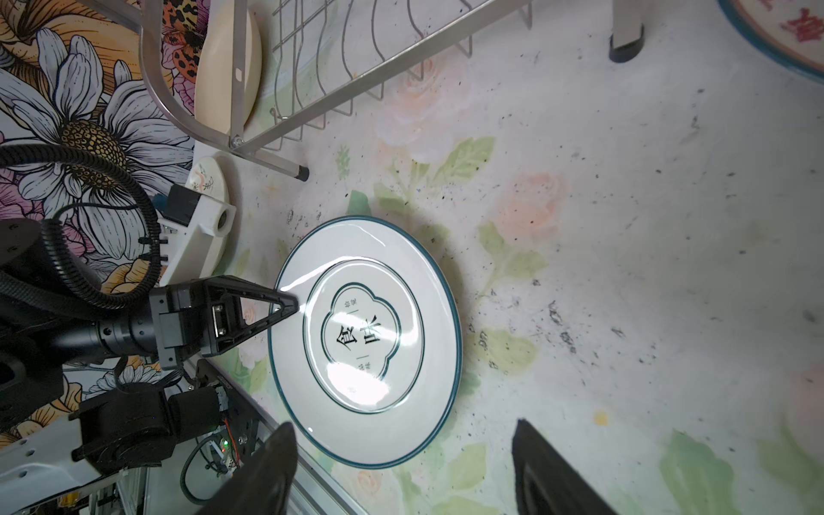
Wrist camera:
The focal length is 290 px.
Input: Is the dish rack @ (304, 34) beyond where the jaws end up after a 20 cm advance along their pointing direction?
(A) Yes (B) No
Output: A
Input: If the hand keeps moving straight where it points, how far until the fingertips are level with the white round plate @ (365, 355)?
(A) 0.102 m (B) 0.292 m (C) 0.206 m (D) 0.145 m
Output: D
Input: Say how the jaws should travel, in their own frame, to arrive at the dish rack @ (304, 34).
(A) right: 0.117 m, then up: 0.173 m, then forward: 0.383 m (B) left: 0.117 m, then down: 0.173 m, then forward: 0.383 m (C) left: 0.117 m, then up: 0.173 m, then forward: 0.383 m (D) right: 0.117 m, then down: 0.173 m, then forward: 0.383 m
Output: C
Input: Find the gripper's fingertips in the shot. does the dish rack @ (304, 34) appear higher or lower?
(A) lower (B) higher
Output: B
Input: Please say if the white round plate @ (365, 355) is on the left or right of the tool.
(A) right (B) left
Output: B
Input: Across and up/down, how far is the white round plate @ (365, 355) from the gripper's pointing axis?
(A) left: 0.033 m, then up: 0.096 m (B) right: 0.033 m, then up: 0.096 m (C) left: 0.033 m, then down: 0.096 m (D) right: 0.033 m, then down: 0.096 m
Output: C
